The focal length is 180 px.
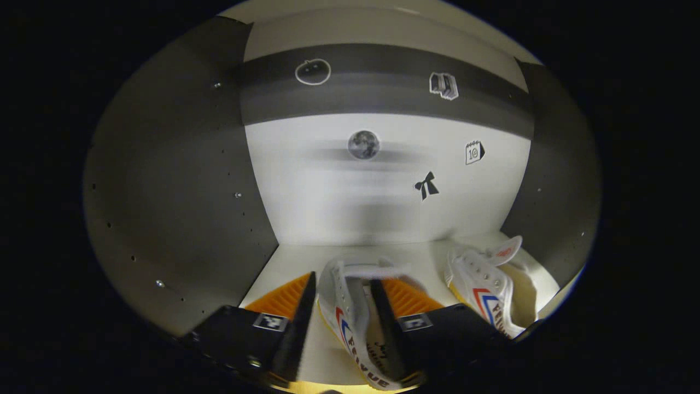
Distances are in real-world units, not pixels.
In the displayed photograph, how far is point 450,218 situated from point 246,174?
332 millimetres

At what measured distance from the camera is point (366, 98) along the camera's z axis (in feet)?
0.54

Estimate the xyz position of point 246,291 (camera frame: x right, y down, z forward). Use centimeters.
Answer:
(-13.8, 14.0, 17.5)

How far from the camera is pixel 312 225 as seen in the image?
270mm

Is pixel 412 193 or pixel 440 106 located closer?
pixel 440 106

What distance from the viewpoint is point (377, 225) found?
0.897 ft

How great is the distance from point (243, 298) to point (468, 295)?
0.28 metres

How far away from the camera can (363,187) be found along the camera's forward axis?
232 millimetres

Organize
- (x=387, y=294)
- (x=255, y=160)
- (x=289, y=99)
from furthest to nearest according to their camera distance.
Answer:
(x=255, y=160) → (x=289, y=99) → (x=387, y=294)

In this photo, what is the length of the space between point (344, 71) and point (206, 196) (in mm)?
204

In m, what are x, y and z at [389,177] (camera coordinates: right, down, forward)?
(0.054, -0.033, 0.224)

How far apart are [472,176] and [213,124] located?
354 millimetres

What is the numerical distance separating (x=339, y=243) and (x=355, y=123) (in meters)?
0.22

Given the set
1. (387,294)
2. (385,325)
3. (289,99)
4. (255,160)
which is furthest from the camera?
(255,160)

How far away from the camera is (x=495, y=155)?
0.20 metres

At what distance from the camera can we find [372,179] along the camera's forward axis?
225 millimetres

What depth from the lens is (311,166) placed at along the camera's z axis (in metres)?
0.21

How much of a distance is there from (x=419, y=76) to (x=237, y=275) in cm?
35.1

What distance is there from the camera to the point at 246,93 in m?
0.15

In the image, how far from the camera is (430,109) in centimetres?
17.1

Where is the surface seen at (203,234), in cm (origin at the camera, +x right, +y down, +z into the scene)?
(-13.7, 3.8, 12.0)

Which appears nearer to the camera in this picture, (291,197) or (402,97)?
(402,97)
